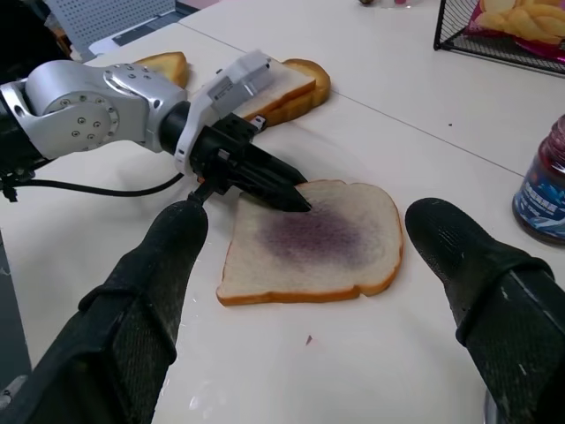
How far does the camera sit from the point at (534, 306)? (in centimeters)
I'd say 6.1 cm.
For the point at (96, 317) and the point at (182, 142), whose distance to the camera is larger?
The point at (182, 142), it's more distant.
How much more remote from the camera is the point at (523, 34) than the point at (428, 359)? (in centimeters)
17.0 cm more distance.
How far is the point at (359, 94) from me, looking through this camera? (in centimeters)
It's roughly 41.0 cm from the lens.
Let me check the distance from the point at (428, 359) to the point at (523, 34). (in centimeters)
roughly 37.9 cm
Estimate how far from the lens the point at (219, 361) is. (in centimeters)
That's 23.3 cm.
